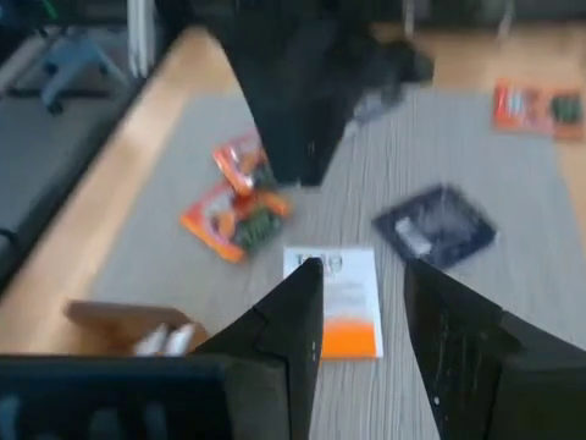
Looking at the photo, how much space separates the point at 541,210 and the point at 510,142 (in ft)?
0.252

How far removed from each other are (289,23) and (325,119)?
0.154 feet

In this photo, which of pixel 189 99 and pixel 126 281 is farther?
pixel 189 99

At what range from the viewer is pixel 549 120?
1.124 feet

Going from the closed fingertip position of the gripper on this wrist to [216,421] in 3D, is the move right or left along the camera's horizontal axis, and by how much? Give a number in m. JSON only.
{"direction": "left", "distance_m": 0.025}

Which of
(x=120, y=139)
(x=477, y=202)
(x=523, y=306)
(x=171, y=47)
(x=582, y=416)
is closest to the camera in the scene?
(x=582, y=416)

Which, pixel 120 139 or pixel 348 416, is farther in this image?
pixel 120 139

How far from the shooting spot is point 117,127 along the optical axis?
420mm

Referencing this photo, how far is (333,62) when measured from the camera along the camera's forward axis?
0.199m

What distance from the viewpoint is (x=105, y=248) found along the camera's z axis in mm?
327

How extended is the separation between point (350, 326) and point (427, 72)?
6.74 inches

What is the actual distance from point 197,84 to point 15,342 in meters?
0.299

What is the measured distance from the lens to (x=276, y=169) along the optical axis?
19.5 cm

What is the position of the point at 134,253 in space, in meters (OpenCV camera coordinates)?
(-0.124, 0.027, 0.320)

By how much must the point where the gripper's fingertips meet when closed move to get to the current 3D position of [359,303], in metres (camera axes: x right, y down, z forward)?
(0.027, 0.037, 0.152)

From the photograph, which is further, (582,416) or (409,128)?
(409,128)

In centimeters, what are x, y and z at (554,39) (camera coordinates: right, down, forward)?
(29.6, -20.4, 41.9)

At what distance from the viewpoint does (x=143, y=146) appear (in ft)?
1.299

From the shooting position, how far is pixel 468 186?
314 mm

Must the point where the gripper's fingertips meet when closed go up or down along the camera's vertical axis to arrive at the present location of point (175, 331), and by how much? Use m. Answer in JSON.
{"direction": "down", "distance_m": 0.042}

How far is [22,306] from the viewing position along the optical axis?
30.7cm

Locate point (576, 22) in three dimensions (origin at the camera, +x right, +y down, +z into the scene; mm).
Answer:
(332, -231, 432)

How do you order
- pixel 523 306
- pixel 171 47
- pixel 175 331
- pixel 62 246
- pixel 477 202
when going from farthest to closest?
1. pixel 171 47
2. pixel 62 246
3. pixel 477 202
4. pixel 523 306
5. pixel 175 331

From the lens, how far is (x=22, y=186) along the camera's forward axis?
0.382 meters

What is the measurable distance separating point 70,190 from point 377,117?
0.969 feet

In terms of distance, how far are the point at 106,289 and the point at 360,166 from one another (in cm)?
22.5

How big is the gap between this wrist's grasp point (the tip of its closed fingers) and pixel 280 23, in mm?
128
